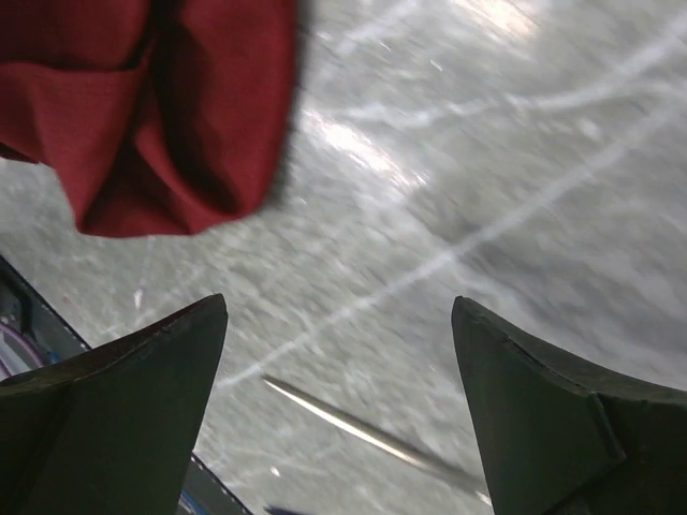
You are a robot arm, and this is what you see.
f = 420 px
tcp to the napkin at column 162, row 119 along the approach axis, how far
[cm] Close to 13.4cm.
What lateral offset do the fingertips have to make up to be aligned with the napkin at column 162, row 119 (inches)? Close to 4.2in to the left.
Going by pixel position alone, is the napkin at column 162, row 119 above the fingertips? Yes.
